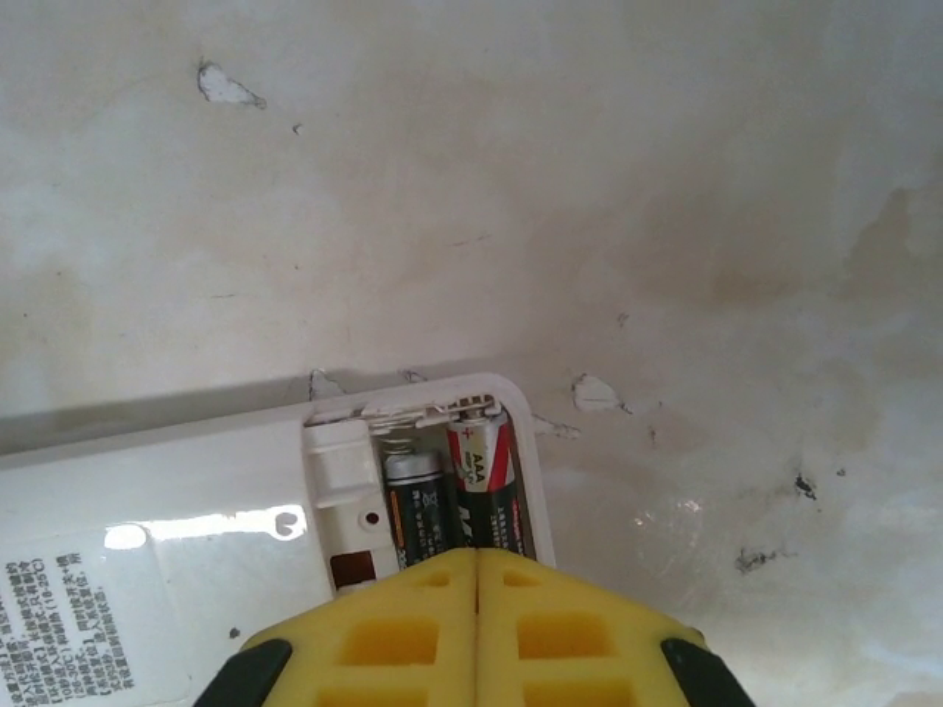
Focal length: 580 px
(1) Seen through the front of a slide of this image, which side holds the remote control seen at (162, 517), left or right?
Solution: left
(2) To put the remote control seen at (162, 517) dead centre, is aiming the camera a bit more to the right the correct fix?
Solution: no
